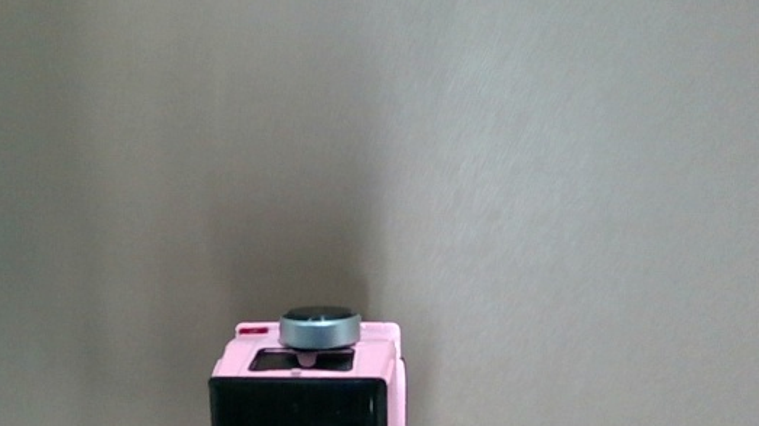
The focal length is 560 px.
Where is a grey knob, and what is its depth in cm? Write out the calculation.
Location: (306, 328)
Edge pixels: (280, 328), (359, 328)
Apparent size = 359 - 280 = 79 px
Real size ≈ 1.9 cm
Distance from the camera = focal length × real size / apparent size = 560 × 1.9 / 79 = 13.5 cm
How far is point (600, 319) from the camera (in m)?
0.200
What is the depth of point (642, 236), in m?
0.195
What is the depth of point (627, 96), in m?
0.189
